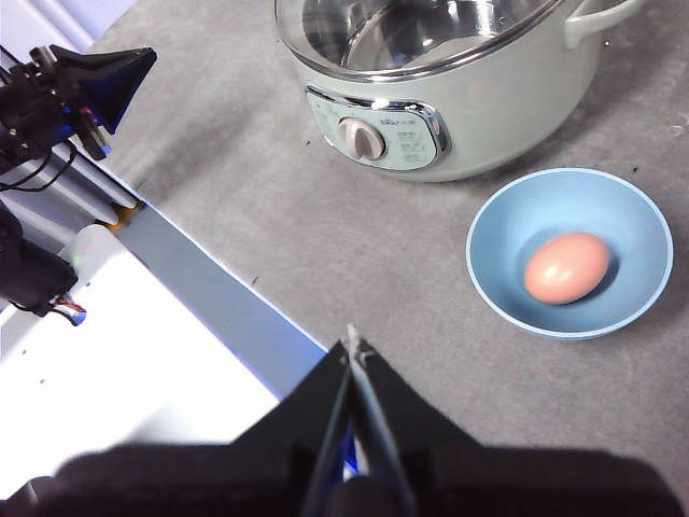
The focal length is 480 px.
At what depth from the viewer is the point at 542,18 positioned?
0.30m

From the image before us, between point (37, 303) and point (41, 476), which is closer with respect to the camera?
point (41, 476)

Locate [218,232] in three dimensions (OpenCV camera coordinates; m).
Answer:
(-0.137, -0.025, 0.492)

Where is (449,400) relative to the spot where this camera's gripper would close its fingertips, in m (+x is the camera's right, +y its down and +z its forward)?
(0.068, 0.076, 0.211)

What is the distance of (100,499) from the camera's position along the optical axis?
52mm

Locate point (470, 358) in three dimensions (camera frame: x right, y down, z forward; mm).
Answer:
(86, 74, 353)

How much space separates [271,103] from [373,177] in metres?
0.18

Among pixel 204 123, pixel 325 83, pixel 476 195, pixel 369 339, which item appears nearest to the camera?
pixel 325 83

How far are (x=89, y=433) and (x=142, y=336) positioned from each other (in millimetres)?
94

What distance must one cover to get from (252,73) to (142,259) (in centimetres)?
25.6

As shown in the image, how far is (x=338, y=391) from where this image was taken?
0.327 feet

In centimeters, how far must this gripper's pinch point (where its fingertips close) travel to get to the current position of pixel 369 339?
25.5

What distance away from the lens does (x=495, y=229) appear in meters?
0.35

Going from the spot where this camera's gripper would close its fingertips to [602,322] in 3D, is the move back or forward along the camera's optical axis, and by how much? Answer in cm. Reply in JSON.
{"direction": "forward", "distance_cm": 17.0}

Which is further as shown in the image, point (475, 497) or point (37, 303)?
point (37, 303)

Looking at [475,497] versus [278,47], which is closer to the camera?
[475,497]

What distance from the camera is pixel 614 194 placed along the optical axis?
0.33 meters

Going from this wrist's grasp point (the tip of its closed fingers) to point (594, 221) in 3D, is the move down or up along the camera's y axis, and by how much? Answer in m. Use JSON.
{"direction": "up", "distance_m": 0.051}

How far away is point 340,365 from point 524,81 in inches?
11.09

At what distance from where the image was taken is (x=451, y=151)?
362mm

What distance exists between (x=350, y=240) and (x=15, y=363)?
380mm

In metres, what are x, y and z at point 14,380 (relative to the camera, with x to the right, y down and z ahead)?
(-0.347, 0.127, 0.498)

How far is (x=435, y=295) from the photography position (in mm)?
384

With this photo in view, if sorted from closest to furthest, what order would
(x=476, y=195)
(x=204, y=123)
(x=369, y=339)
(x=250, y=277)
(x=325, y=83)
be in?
(x=325, y=83)
(x=369, y=339)
(x=476, y=195)
(x=250, y=277)
(x=204, y=123)

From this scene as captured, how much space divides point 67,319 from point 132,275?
0.08m

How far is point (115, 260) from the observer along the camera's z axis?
529 millimetres

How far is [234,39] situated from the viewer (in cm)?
63.5
